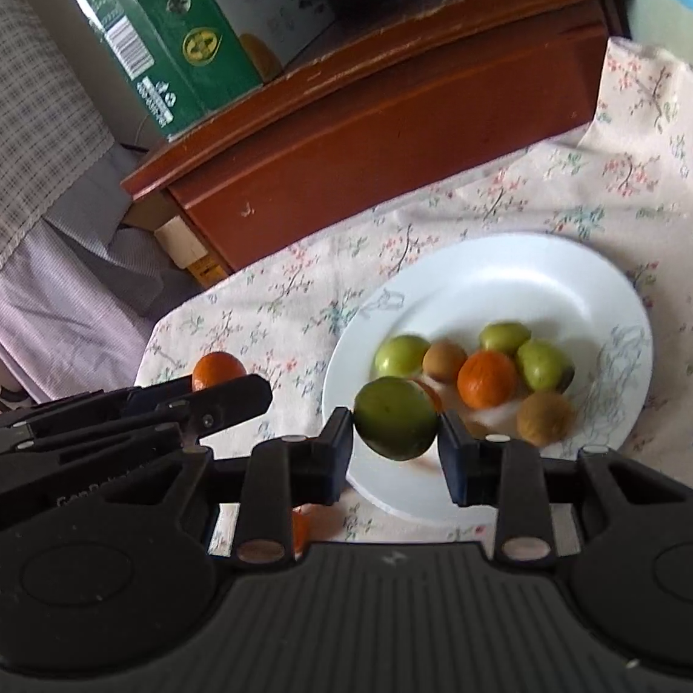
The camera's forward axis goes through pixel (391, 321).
What would the coordinates of the green plum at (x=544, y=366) be in the camera's reference frame (x right, y down, z forward), in mm?
(78, 27, 222)
